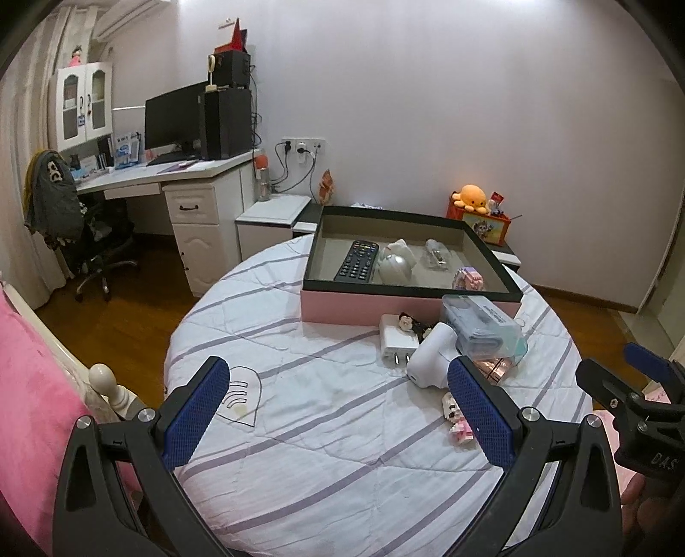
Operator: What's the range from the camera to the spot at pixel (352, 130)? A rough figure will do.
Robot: 125 cm
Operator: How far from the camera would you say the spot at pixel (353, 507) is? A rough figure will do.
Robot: 14 cm
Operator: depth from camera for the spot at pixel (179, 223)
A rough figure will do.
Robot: 110 cm
